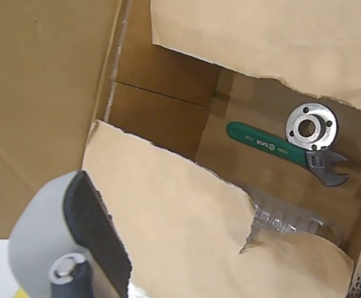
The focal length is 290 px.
- Need depth of the green-handled wrench at x=282, y=151 from the camera. Use centimetres. Answer in a sentence.
- I'd estimate 31.9 centimetres.
- What is the true 3D distance from the green-handled wrench at x=282, y=151 to the spot at x=290, y=244? Use centimetres. Tell me briefly.
- Estimated: 16.1 centimetres.
- Compute the depth of the round metal flange at x=311, y=127 in camera coordinates. Use centimetres. Answer in a sentence.
- The depth is 30.3 centimetres.
- How far back from the lens is the spot at x=222, y=201? Use centimetres. Tell me briefly.
- Maybe 19.5 centimetres.
- Can you see whether the spot at x=132, y=143 or the spot at x=290, y=244 is farther from the camera? Answer in a sentence.
- It's the spot at x=132, y=143.
